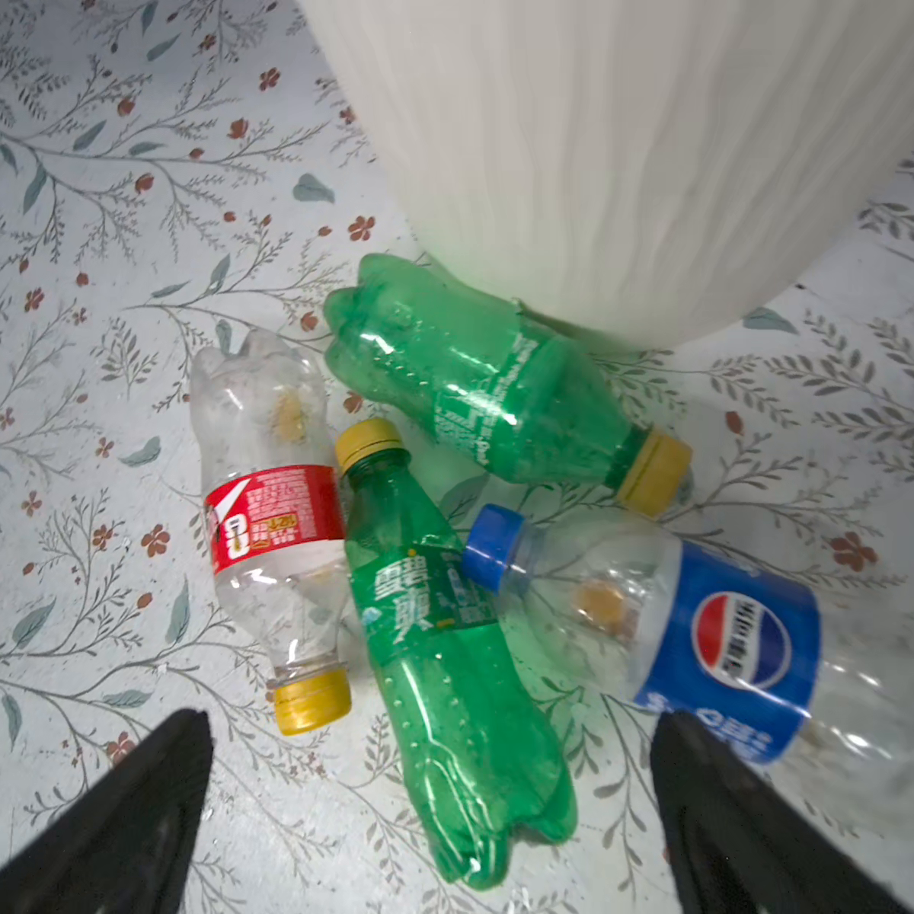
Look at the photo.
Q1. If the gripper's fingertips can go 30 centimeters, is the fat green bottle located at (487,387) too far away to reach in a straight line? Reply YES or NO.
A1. NO.

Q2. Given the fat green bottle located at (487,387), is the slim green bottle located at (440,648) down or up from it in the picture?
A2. down

